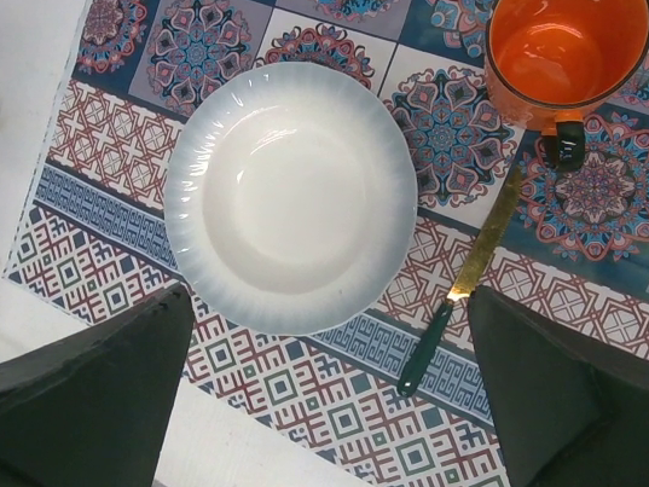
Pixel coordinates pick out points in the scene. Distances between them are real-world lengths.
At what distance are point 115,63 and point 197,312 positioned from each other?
252mm

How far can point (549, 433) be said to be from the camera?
93 millimetres

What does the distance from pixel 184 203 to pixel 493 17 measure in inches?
10.48

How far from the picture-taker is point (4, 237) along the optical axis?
0.499m

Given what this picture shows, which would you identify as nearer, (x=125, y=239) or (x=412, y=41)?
(x=412, y=41)

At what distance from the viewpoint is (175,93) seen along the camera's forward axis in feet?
1.415

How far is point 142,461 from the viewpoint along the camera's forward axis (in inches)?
4.37

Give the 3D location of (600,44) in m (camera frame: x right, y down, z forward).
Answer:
(0.189, -0.137, 0.313)

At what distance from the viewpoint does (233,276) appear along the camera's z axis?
15.09 inches

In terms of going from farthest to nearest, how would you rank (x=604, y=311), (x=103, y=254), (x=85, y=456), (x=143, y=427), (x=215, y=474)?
(x=103, y=254) > (x=215, y=474) > (x=604, y=311) > (x=143, y=427) > (x=85, y=456)

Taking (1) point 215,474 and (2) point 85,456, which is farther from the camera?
(1) point 215,474

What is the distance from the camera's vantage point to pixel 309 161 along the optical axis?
38.1 cm

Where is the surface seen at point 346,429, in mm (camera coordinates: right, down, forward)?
(18, 154, 390)

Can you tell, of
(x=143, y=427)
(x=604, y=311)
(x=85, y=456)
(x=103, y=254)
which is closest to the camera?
(x=85, y=456)

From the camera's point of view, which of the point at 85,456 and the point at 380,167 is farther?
the point at 380,167

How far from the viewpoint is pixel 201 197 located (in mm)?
393

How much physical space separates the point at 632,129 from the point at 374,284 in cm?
21.2

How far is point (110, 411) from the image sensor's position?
0.314ft

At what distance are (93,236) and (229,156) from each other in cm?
17.5

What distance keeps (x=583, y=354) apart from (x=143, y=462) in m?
0.100

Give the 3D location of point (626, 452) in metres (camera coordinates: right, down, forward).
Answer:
(0.045, 0.031, 0.069)

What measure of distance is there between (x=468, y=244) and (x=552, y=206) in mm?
66

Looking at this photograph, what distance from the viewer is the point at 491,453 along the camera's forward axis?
0.355m
